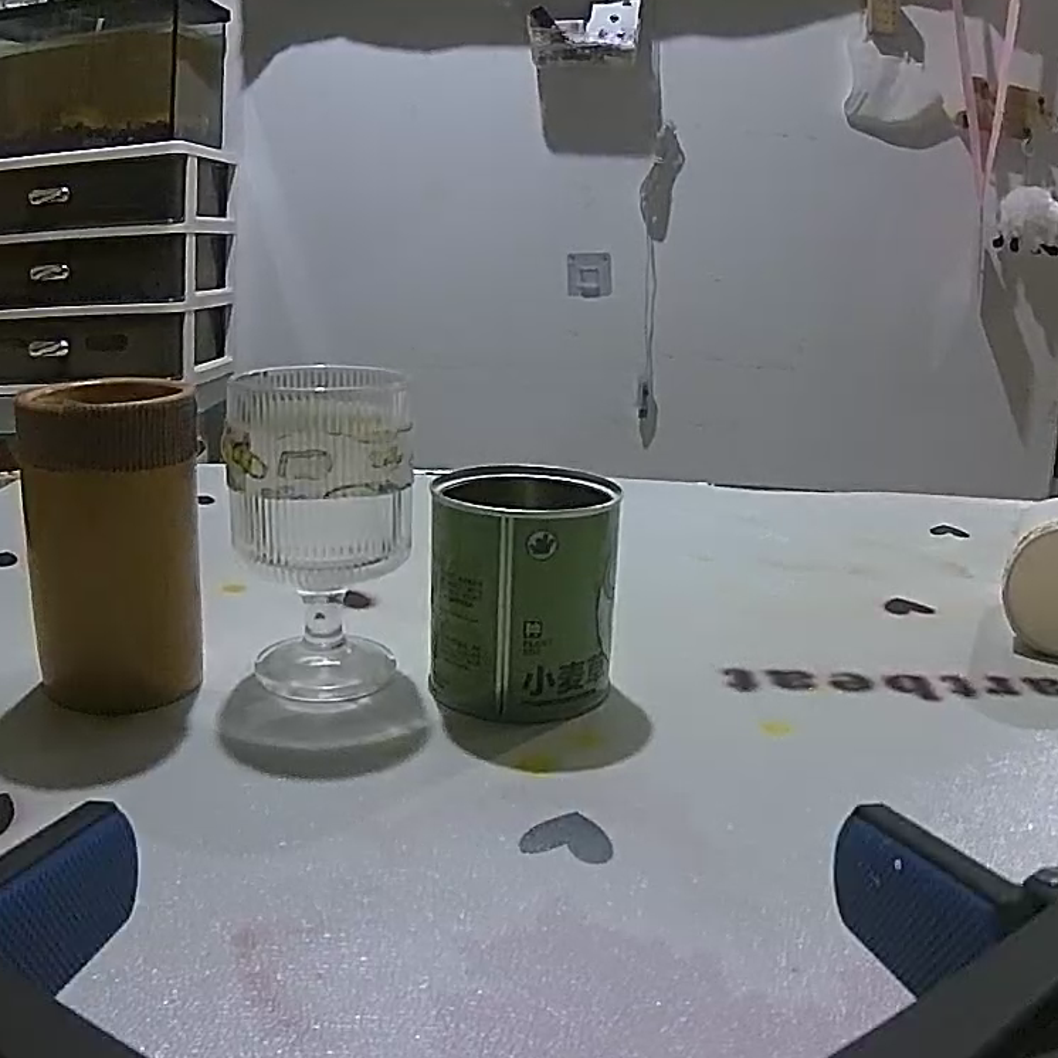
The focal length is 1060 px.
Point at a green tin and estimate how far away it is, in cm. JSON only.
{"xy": [521, 596], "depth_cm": 38.3}
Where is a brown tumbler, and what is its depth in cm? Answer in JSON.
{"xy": [114, 545], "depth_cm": 37.4}
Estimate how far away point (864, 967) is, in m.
0.26
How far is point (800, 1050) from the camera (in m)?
0.23
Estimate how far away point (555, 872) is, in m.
0.30
